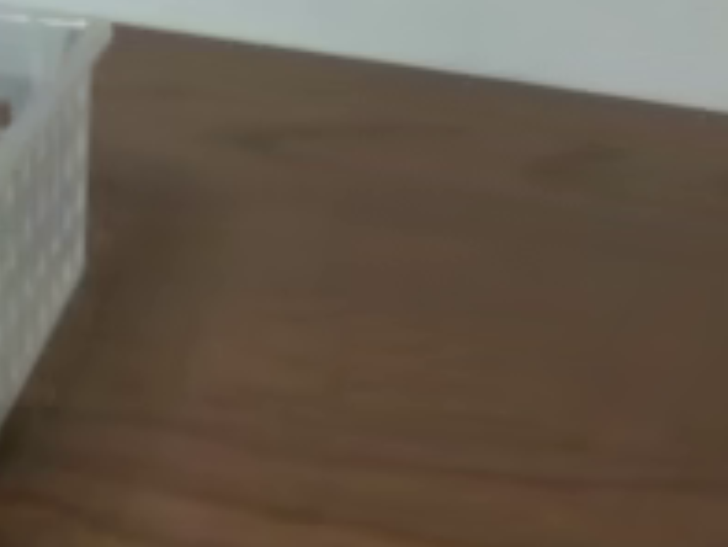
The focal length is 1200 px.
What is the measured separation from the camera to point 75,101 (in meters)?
0.390

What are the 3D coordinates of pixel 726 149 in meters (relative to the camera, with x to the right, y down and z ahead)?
(0.178, -0.061, 0.566)

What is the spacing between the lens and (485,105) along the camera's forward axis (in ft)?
1.950

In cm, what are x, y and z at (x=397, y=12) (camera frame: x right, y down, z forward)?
(1.9, -13.1, 60.7)

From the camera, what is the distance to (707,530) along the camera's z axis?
1.151 feet

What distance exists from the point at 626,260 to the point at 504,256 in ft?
0.166

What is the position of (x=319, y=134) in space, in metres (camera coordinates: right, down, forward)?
(-0.017, -0.063, 0.557)

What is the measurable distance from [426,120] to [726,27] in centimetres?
15.7

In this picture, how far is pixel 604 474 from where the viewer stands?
371 millimetres

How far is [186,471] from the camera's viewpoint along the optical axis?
36.8 centimetres

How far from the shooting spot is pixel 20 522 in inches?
13.76

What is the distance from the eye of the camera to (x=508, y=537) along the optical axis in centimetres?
34.7

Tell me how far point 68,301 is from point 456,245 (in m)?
0.145

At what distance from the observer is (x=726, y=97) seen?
59.6cm

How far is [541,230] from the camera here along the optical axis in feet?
1.615
